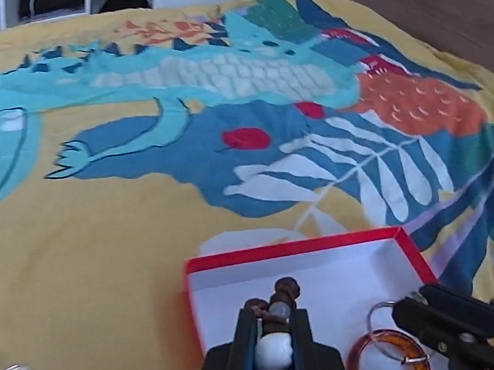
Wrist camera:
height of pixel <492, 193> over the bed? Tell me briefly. Its height is 2.6 cm.
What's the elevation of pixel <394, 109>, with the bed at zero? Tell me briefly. Its height is 2.1 cm.
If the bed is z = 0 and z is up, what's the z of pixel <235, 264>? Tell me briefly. Its height is 2.2 cm.
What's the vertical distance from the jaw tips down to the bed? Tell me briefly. I'd estimate 10.9 cm.
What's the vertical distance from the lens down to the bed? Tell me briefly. It's 22.8 cm up.
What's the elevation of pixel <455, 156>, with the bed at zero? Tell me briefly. It's 2.7 cm up.
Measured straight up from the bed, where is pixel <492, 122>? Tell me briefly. It's 8.5 cm up.
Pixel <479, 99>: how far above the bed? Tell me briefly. It's 9.8 cm up.
